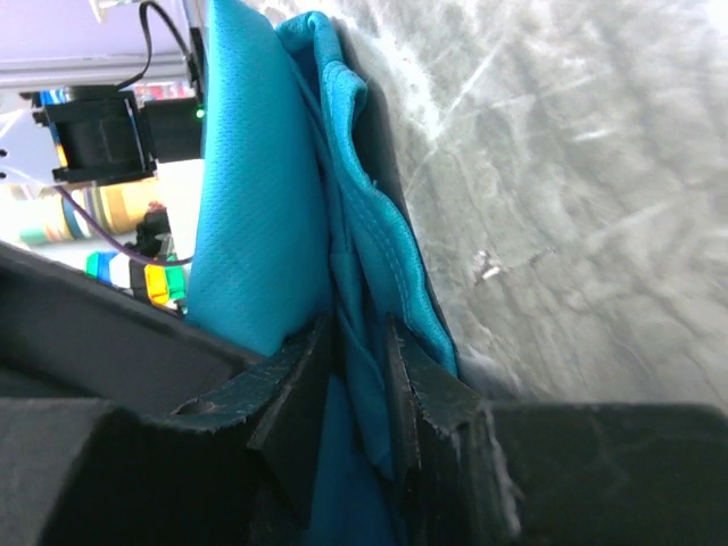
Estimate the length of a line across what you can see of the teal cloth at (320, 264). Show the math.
True size: about 6.2 cm
Edges: (189, 309), (412, 234)
Apparent size = sqrt((412 - 189)^2 + (309 - 234)^2) = 235 px
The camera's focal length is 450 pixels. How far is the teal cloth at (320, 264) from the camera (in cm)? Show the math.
Depth = focal length * true size / apparent size = 450 * 6.2 / 235 = 11.9 cm
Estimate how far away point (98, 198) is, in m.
2.371
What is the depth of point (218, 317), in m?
0.114
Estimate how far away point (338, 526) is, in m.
0.130
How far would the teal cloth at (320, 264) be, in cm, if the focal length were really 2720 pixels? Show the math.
Depth = focal length * true size / apparent size = 2720 * 6.2 / 235 = 71.8 cm
